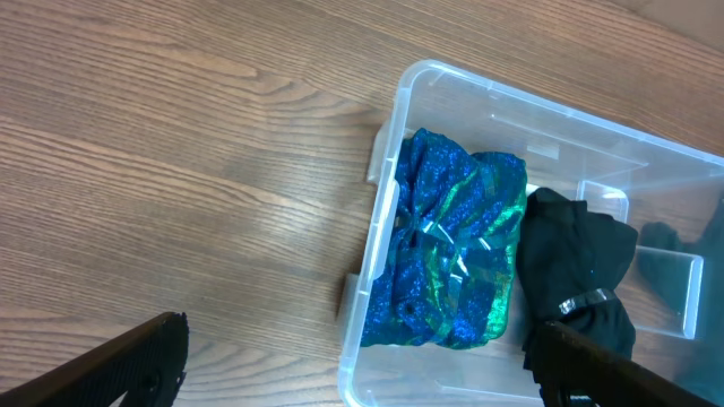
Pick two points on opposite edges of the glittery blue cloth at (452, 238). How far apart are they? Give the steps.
Physical span ~ 18.8 cm
Opposite edges: (431, 342), (470, 155)
Apparent span = sqrt((470 - 431)**2 + (342 - 155)**2) = 191 px
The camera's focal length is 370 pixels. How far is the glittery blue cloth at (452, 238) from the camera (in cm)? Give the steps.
Depth = focal length * physical span / apparent span = 370 * 18.8 / 191 = 36.4 cm
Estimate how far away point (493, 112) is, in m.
0.338
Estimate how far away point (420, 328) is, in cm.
34.5
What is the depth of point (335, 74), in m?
0.412
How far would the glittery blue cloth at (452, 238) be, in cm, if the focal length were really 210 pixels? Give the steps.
Depth = focal length * physical span / apparent span = 210 * 18.8 / 191 = 20.7 cm
